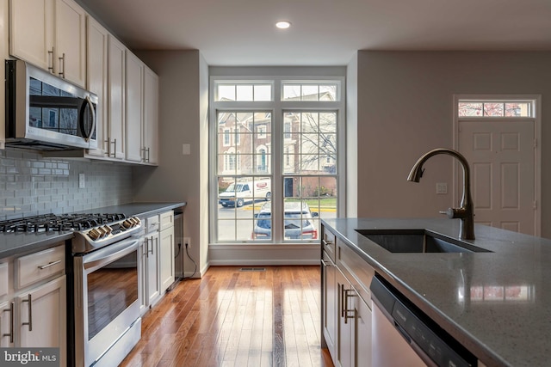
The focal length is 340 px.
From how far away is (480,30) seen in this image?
345cm

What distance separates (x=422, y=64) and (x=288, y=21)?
1782 mm

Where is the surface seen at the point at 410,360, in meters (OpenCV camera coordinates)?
(0.33, 0.43, 0.84)

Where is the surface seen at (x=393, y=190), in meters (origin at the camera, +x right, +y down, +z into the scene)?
(1.40, 0.08, 4.03)

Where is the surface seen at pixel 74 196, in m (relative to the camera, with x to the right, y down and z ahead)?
(-1.66, 0.11, 2.82)

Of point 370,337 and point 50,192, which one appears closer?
point 370,337

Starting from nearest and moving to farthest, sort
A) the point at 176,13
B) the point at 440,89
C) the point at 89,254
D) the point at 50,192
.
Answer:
the point at 89,254
the point at 50,192
the point at 176,13
the point at 440,89

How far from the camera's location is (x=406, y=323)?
85 cm

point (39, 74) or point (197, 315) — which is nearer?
point (39, 74)

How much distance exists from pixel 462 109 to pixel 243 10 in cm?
281

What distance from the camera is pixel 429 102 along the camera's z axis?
4016 mm

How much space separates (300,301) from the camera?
3207mm

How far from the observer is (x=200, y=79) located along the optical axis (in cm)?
402

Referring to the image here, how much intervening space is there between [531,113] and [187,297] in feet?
14.5

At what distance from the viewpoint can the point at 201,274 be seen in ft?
13.1

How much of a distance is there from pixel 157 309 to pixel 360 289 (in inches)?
88.8

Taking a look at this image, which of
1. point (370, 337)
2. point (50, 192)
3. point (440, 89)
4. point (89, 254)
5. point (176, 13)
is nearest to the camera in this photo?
point (370, 337)

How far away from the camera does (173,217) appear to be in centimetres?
357

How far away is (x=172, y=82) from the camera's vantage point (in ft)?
13.0

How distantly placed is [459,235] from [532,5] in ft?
8.68

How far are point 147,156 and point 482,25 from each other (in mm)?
3629

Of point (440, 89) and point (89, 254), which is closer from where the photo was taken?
point (89, 254)

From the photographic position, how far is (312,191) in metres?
4.63
